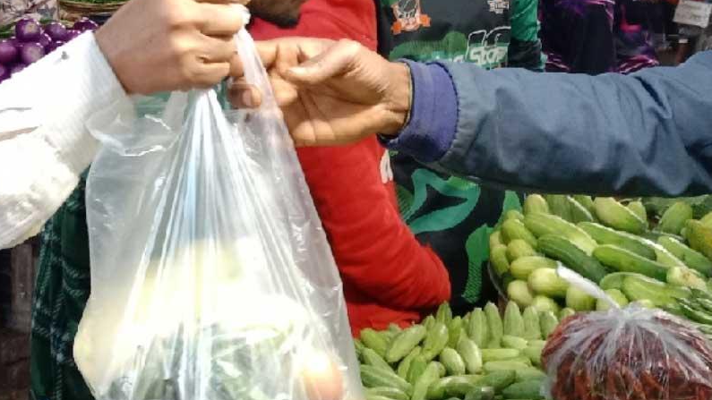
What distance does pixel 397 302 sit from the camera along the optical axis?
2.91m

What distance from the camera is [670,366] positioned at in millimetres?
2389

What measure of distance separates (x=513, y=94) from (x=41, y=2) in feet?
18.3

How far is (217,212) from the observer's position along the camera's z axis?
168 centimetres

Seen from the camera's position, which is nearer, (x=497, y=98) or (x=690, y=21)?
(x=497, y=98)

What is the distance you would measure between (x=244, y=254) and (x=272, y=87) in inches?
11.8

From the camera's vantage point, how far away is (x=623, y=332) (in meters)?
2.48

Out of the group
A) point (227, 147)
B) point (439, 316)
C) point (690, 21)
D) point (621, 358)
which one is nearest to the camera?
point (227, 147)

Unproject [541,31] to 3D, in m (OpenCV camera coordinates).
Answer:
(0.74, -0.67, 4.94)

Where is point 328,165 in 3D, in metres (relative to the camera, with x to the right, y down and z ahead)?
(-0.06, -0.07, 2.57)

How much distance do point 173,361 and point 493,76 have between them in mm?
677

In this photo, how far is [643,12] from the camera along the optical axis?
341 inches

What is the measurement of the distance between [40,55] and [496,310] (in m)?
3.04

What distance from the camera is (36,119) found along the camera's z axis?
146 cm

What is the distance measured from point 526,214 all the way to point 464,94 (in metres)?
1.96

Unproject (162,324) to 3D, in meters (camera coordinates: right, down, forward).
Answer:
(-0.25, 0.16, 1.62)

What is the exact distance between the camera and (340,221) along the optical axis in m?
2.63

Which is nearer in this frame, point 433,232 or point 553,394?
point 553,394

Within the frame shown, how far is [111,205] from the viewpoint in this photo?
1.71 metres

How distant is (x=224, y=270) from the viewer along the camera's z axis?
167 cm

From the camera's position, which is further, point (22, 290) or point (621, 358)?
point (22, 290)

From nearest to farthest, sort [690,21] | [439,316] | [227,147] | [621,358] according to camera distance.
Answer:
1. [227,147]
2. [621,358]
3. [439,316]
4. [690,21]

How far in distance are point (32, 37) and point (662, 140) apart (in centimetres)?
421
